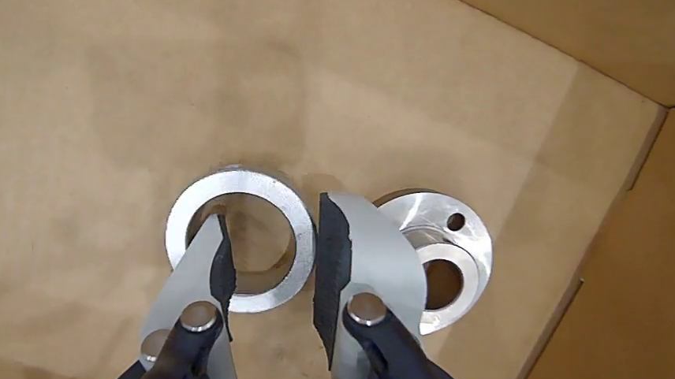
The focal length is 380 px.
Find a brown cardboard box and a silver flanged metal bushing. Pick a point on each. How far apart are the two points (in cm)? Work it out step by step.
Brown cardboard box: at (58, 29), depth ≈ 11.8 cm
Silver flanged metal bushing: at (450, 239), depth ≈ 12.6 cm
Gap across the image ≈ 14.4 cm
Depth gap = 12.6 − 11.8 = 0.8 cm
Distance = √(gap across the image² + depth gap²) = √(14.4² + 0.8²) = 14.4 cm
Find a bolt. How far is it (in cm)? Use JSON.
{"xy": [367, 309], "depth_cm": 8.5}
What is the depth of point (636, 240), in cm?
13.1
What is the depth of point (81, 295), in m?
0.144
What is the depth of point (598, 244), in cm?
14.5
